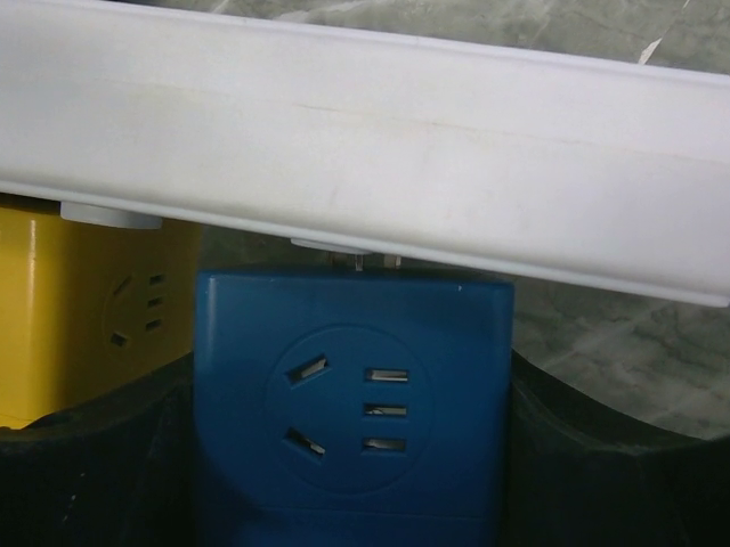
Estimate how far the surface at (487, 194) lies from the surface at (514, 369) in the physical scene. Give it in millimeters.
44 millimeters
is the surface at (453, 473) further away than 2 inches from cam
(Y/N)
Y
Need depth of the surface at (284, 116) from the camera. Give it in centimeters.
8 centimeters
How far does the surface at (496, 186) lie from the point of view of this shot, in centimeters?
7 centimeters
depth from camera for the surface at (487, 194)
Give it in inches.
3 inches
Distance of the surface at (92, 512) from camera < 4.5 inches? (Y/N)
Y
